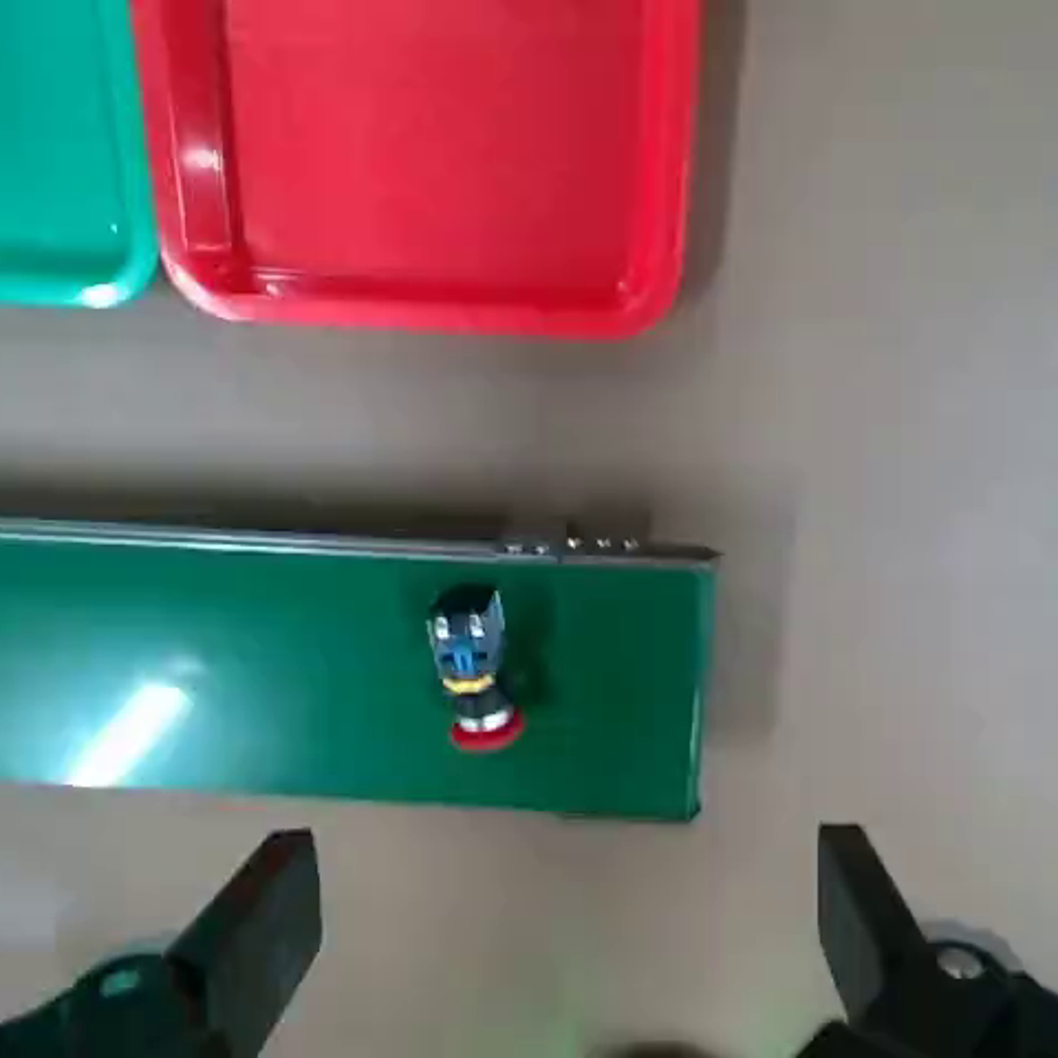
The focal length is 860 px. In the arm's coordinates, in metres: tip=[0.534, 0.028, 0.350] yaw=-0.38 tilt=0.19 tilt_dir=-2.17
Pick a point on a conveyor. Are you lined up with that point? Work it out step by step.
Conveyor: at (311, 741)
Where the gripper would land: (634, 449)
Offset right in the picture ≈ -0.180 m
Offset up in the picture ≈ -0.156 m
Picture right, in the arm's axes = (cos(yaw), sin(yaw)) = (cos(-0.38), sin(-0.38)) = (0.929, -0.371)
Picture up, in the arm's axes = (-sin(yaw), cos(yaw)) = (0.371, 0.929)
Move = offset right × picture right + offset up × picture up = -0.180 × (0.929, -0.371) + (-0.156) × (0.371, 0.929) = (-0.225, -0.078) m
Goal = tip + move = (0.534, 0.028) + (-0.225, -0.078) = (0.309, -0.050) m
Length of the move = √((-0.225)² + (-0.078)²) = 0.238 m
Lined up (within 0.02 m)? 0.238 ≥ 0.02, so no
